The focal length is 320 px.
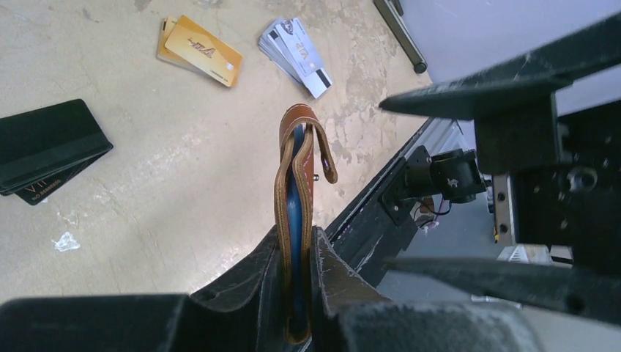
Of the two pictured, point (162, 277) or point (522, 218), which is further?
point (162, 277)

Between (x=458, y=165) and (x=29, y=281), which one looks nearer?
(x=29, y=281)

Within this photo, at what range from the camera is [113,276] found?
30.1cm

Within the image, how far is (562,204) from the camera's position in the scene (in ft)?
0.555

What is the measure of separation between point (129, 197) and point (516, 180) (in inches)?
13.43

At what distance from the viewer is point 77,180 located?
29.6cm

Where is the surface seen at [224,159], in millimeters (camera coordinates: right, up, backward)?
(-114, 24, -395)

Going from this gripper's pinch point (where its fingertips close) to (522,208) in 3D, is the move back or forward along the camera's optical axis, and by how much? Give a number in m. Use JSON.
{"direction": "forward", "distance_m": 0.043}

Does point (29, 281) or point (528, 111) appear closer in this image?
point (528, 111)

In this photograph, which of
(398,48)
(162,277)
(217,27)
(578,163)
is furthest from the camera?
(398,48)

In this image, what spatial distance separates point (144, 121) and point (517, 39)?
706mm

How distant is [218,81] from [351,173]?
0.841ft

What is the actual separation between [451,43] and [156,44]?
628mm

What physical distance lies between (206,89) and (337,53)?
27.2 cm

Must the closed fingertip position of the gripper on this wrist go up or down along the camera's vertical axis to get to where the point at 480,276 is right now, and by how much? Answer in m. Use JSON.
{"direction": "down", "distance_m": 0.022}

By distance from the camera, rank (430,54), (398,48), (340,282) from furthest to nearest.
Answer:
(430,54), (398,48), (340,282)

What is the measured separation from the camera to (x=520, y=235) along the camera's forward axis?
0.629 ft

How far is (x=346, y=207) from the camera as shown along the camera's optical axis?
1.693 ft

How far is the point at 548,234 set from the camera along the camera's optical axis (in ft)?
0.578

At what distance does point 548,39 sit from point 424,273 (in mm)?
687

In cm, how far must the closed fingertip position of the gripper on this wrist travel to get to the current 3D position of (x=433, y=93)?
10.1

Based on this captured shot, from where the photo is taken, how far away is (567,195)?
0.549 feet

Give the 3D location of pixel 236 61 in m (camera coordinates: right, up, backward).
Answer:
(-0.104, 0.156, -0.416)

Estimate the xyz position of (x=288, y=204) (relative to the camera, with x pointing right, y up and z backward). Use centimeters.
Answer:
(-0.9, -0.9, -11.0)

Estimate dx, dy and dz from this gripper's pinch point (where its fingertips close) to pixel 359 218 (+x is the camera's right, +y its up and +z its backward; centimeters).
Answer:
(8.2, -4.1, -37.6)

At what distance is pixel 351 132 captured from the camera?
0.556 meters

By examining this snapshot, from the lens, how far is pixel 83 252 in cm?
28.9
